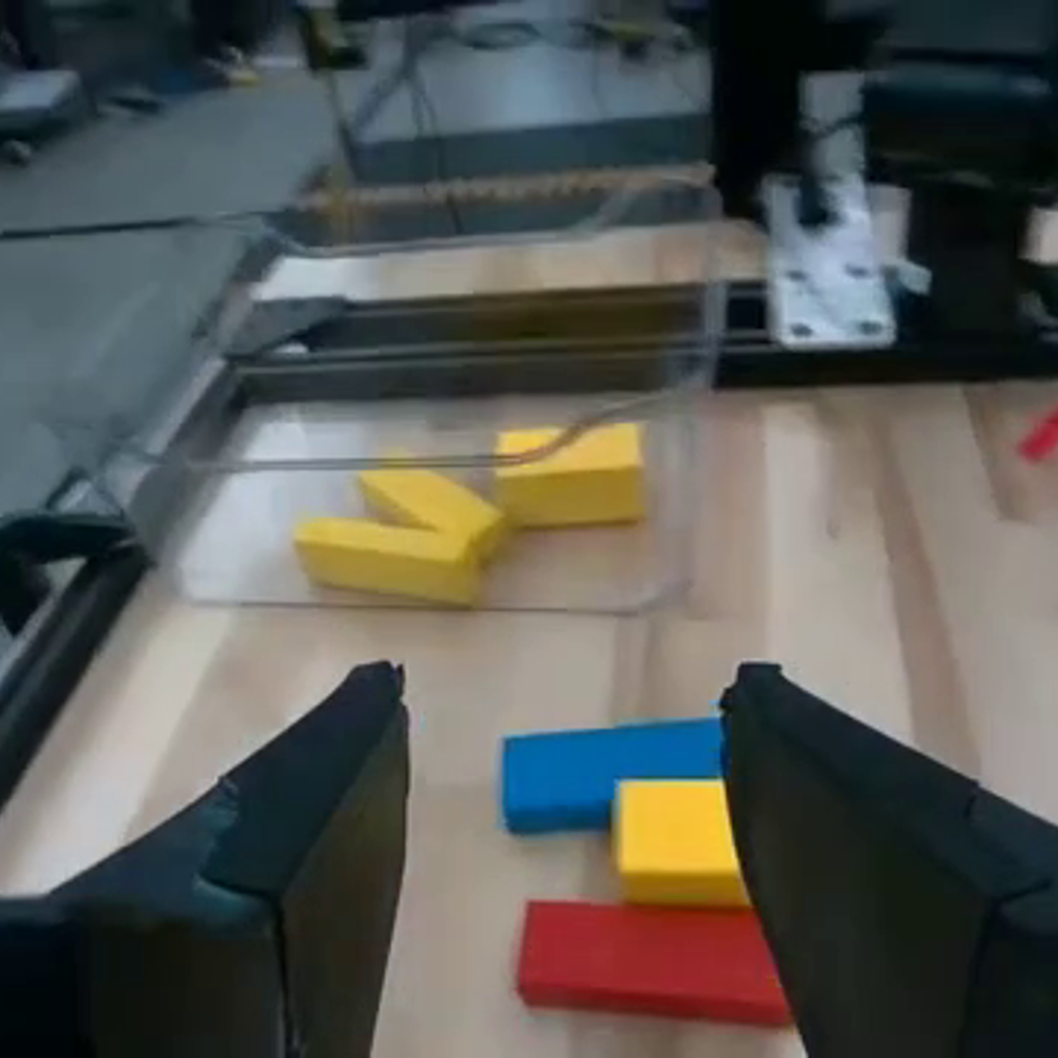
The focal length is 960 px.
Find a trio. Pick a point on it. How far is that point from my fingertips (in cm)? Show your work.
Where the fingertips would meet: at (569, 704), depth ≈ 11.0 cm
Trio: at (665, 853), depth ≈ 26.2 cm
Forward = object depth − fingertip depth = 26.2 − 11.0 = 15.2 cm
Right of the fingertips ≈ 4.1 cm
Down from the fingertips ≈ 6.8 cm
Distance = √(forward² + right² + down²) = √(15.2² + 4.1² + 6.8²) = 17.1 cm
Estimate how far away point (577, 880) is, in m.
0.29
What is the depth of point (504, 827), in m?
0.31
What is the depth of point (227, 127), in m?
3.78
